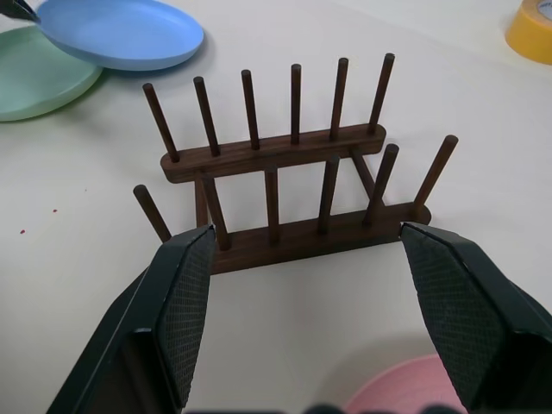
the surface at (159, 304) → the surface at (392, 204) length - 9.7 in
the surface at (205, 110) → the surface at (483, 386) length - 10.0 in
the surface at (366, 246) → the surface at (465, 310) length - 7.9 in
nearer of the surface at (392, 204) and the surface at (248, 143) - The surface at (392, 204)
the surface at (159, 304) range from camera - 2.5 in
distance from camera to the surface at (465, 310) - 2.8 in
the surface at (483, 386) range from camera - 2.6 in
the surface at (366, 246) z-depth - 10.6 in
